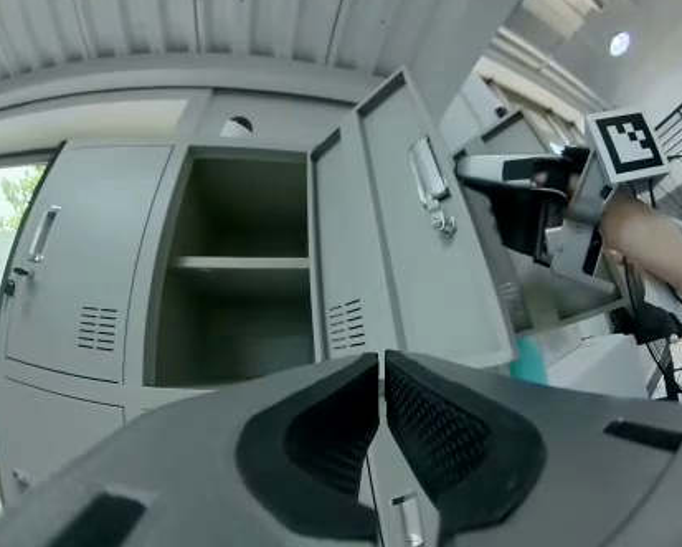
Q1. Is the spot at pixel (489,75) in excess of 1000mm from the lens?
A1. Yep

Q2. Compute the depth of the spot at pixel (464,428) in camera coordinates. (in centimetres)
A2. 6.4cm

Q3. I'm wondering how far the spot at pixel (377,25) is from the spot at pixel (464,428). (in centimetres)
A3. 157.5cm

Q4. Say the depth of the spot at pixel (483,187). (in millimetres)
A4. 208mm

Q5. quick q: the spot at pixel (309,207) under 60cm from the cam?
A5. Yep

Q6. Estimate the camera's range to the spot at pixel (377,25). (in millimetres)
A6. 908mm

